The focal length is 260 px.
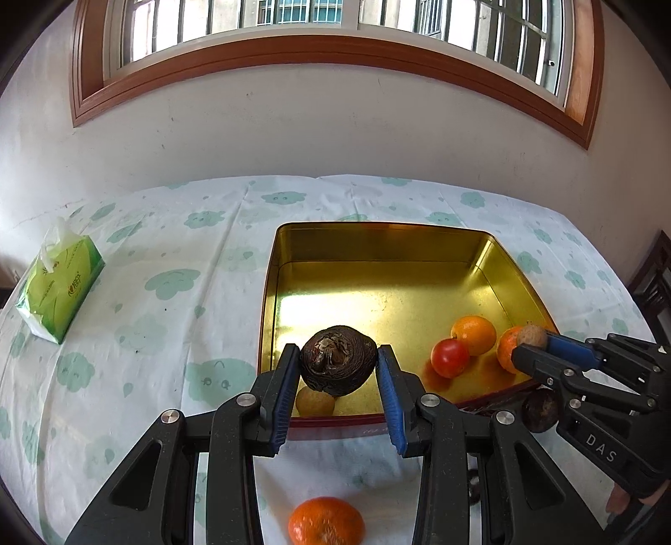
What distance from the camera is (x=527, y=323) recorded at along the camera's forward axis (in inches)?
7.85

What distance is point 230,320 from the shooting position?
212mm

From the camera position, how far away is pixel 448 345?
0.175 m

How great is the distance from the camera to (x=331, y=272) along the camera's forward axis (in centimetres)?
26.2

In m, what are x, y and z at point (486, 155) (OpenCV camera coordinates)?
(0.378, -0.326, 0.519)

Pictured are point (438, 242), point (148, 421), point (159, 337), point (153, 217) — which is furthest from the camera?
point (153, 217)

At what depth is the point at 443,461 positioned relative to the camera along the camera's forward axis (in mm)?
50

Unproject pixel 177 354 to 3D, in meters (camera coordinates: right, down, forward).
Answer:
(-0.134, 0.059, 0.180)

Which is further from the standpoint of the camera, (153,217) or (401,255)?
(153,217)

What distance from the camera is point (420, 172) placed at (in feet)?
1.829

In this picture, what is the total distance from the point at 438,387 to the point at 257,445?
159 millimetres

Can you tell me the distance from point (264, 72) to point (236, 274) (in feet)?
1.453

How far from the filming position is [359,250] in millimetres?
265

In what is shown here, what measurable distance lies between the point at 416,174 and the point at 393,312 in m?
0.459

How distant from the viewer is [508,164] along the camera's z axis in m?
0.528

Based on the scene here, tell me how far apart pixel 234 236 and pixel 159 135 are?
441 millimetres

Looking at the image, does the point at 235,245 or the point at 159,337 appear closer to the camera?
the point at 159,337

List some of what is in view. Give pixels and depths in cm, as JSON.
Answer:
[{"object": "gold tin", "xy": [495, 260], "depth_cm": 25.0}, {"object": "wrinkled dark fruit", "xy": [338, 361], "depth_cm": 10.8}]
